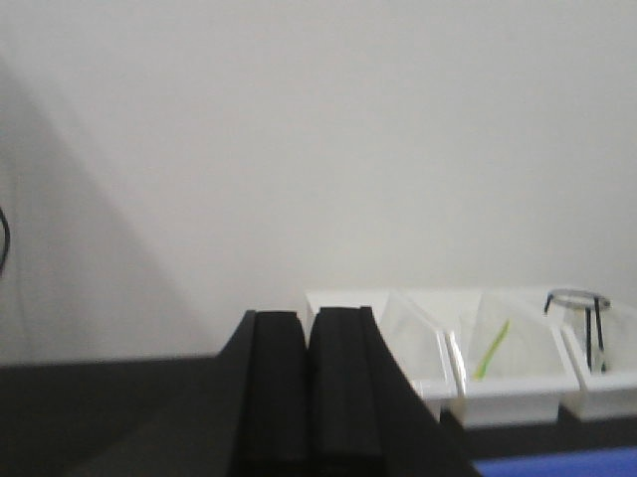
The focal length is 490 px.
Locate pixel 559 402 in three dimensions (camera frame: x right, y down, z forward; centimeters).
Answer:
(33.7, 25.0, 66.7)

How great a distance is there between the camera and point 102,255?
79.0 centimetres

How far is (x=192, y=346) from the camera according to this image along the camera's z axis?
2.717 feet

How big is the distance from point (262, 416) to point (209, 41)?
2.556 ft

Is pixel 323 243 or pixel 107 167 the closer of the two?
pixel 107 167

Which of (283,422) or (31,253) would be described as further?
(31,253)

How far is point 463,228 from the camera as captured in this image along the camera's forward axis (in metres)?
0.877

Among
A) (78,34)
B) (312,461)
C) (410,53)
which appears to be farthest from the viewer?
(410,53)

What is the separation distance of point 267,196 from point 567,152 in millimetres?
546

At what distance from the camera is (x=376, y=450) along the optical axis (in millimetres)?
70

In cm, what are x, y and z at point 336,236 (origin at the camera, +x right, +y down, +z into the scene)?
(4.6, 3.1, 84.5)

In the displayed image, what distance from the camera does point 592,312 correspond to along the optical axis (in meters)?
0.689

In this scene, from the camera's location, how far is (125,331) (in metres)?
0.809

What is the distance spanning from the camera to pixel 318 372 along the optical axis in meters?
0.089

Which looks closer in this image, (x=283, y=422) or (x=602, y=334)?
(x=283, y=422)

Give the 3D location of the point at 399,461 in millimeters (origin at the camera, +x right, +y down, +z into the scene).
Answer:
(12, 33, 67)

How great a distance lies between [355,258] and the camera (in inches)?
33.63

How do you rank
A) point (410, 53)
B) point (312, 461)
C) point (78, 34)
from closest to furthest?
point (312, 461)
point (78, 34)
point (410, 53)

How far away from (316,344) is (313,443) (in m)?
0.024

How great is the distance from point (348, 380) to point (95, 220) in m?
0.779

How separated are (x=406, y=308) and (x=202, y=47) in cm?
51.8

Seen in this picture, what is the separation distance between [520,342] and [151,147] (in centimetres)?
62.8

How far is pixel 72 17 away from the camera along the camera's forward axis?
0.745 m
